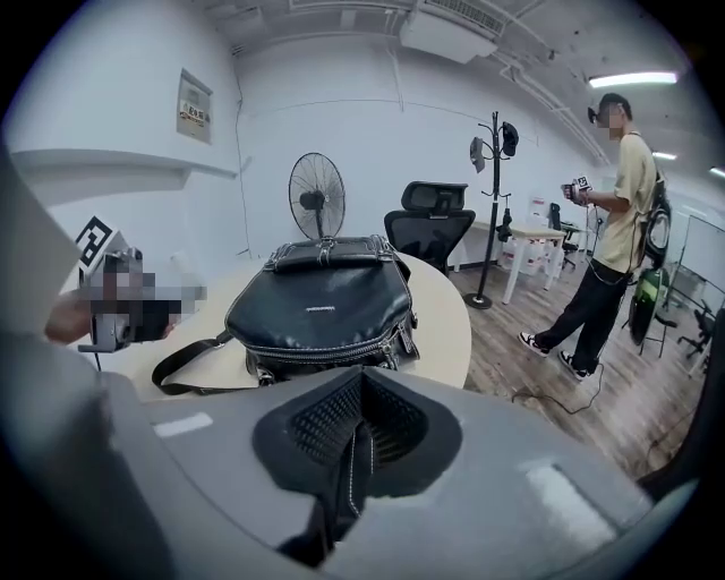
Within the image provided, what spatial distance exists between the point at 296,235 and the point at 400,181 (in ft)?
3.91

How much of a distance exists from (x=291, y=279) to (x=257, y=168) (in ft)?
5.90

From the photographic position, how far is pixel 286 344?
17.2cm

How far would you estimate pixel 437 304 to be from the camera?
0.34 meters

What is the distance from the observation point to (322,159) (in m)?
1.20

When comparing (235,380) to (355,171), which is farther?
(355,171)

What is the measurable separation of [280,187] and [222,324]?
159.0 centimetres

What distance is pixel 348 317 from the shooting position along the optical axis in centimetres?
20.1

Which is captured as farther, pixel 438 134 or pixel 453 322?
pixel 438 134

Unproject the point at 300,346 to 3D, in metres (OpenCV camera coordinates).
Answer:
(-0.066, 0.063, 0.171)

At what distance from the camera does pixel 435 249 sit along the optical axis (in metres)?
1.03

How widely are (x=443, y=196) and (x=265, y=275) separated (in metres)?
0.79

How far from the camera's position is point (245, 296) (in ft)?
0.71

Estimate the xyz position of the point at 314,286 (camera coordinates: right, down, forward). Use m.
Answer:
(-0.075, -0.001, 0.260)

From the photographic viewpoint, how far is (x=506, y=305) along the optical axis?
1577 mm

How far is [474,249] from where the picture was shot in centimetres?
225.7

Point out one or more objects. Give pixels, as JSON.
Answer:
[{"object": "wall sign", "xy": [195, 108]}]

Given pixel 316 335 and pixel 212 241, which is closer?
pixel 316 335
